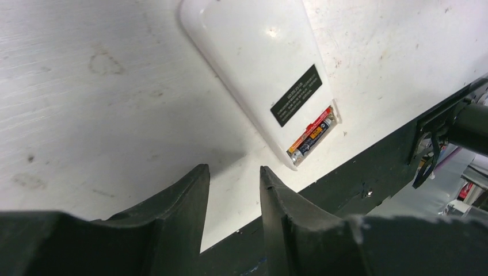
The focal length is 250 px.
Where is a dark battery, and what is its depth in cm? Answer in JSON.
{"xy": [314, 137], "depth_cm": 17.9}
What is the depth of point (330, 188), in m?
0.256
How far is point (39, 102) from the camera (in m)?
0.094
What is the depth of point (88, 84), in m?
0.101
